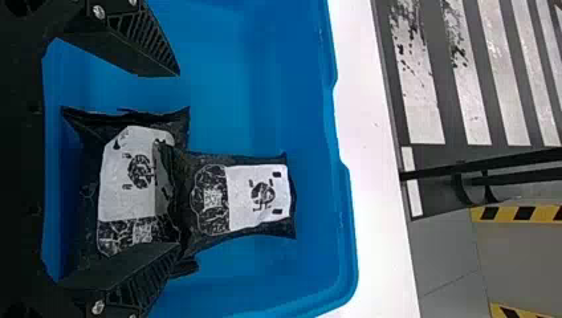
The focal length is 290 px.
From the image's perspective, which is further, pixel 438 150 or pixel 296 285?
pixel 438 150

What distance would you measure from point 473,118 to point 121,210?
2.63 metres

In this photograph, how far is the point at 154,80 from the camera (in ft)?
0.84

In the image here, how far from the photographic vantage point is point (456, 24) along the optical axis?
7.779ft

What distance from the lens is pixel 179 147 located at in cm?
23.4

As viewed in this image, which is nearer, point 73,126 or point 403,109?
point 73,126

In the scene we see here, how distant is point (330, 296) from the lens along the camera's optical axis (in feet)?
0.79

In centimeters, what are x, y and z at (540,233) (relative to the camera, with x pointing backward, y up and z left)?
(-165.3, -44.2, -147.3)

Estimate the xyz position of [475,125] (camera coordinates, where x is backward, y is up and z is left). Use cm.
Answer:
(-224.5, 25.6, -149.0)

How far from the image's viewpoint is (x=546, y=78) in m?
3.49

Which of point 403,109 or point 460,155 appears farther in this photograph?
point 460,155

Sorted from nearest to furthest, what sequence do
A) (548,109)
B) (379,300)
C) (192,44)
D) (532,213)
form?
(192,44) → (379,300) → (532,213) → (548,109)

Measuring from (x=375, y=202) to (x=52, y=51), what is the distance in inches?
14.46

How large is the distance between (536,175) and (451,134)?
53.0 cm

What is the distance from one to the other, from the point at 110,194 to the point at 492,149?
2823mm

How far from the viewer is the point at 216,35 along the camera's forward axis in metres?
0.30

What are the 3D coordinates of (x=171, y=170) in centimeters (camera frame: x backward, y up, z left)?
(-22.4, -1.0, 8.9)

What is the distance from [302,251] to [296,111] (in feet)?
0.46

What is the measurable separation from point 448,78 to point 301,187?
2291 mm

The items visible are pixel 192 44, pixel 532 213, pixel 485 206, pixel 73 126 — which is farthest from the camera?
pixel 485 206

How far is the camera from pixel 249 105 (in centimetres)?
30.9

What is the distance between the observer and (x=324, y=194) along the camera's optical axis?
0.27 meters

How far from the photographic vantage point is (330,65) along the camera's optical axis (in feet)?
0.93
